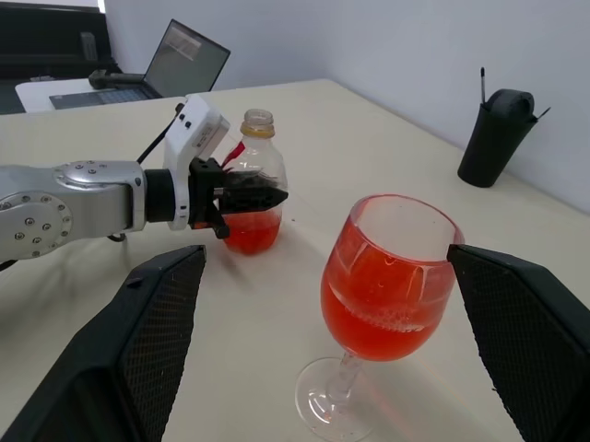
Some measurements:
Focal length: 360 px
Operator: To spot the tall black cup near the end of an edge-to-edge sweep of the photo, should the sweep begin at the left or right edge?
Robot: left
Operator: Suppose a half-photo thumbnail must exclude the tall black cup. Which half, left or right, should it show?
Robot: left
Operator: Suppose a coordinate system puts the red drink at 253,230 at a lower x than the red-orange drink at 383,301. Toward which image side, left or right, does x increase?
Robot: right
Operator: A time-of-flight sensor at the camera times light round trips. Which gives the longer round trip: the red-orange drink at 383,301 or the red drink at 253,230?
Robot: the red drink
